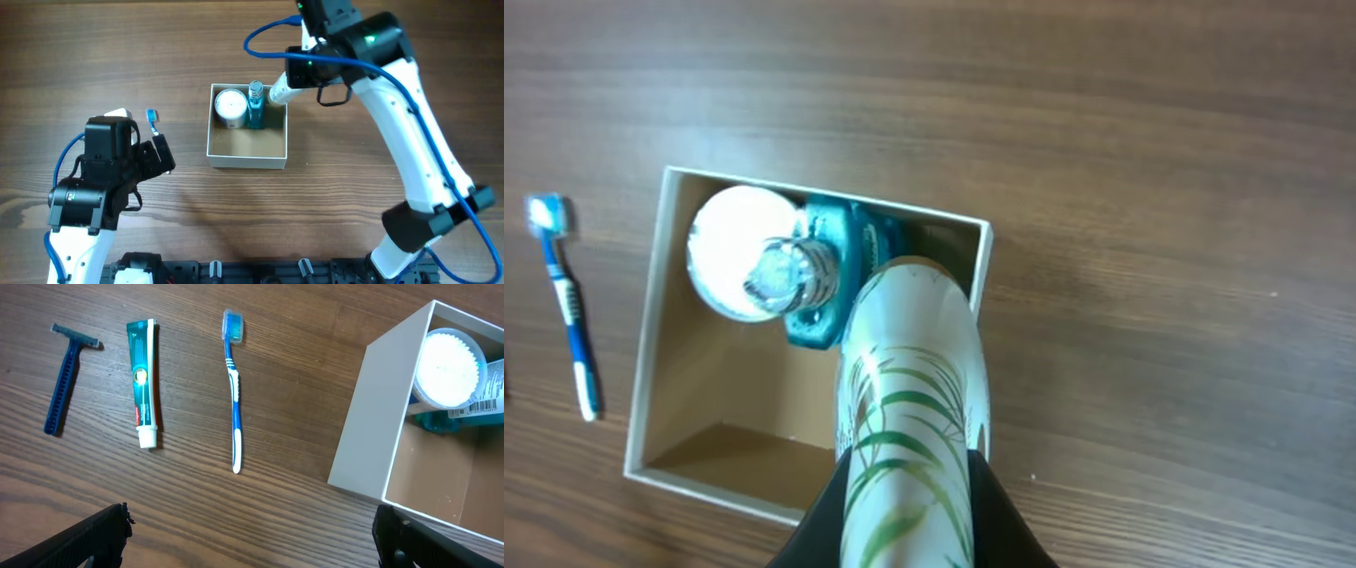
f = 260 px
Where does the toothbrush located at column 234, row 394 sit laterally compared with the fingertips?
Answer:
Left: 0.018 m
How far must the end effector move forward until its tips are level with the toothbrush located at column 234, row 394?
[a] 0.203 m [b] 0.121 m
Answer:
a
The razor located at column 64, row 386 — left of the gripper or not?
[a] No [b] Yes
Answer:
b
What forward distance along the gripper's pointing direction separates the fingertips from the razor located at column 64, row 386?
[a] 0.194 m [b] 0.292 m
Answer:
a
